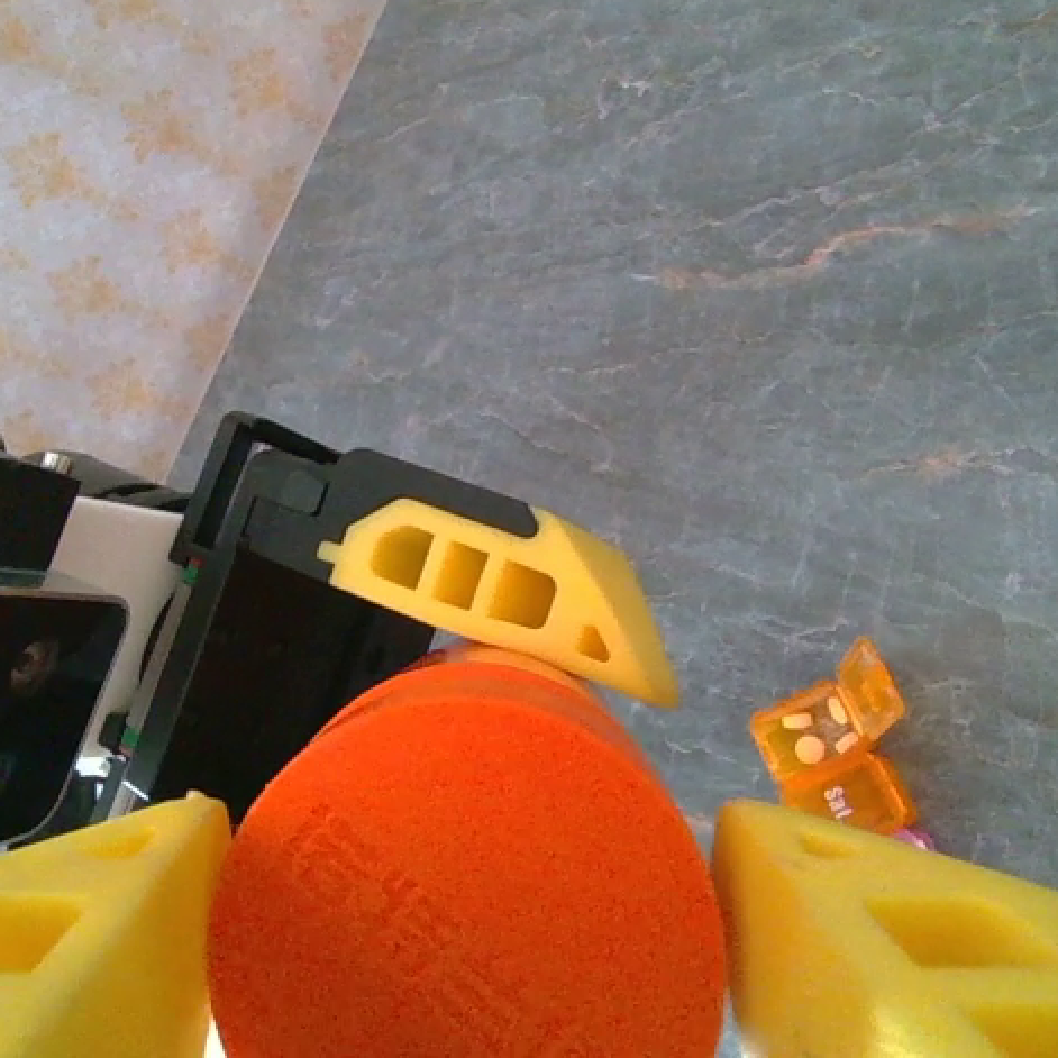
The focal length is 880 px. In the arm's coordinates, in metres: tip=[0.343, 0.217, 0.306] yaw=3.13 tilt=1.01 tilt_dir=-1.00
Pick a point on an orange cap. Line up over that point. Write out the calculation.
Orange cap: pixel (470, 877)
Going straight down, the gripper lands at: (475, 841)
Error right in the image ≈ 0.006 m
Error up in the image ≈ -0.003 m
Image right, in the arm's axes = (cos(yaw), sin(yaw)) = (cos(3.13), sin(3.13)) = (-1.000, 0.012)
Image up, in the arm's axes = (-sin(yaw), cos(yaw)) = (-0.012, -1.000)
Move = error right × image right + error up × image up = 0.006 × (-1.000, 0.012) + (-0.003) × (-0.012, -1.000) = (-0.006, 0.003) m
Goal = tip + move = (0.343, 0.217) + (-0.006, 0.003) = (0.337, 0.220) m
Length of the move = √((-0.006)² + 0.003²) = 0.007 m
Lined up before the move (within 0.02 m)? 0.007 < 0.02, so yes
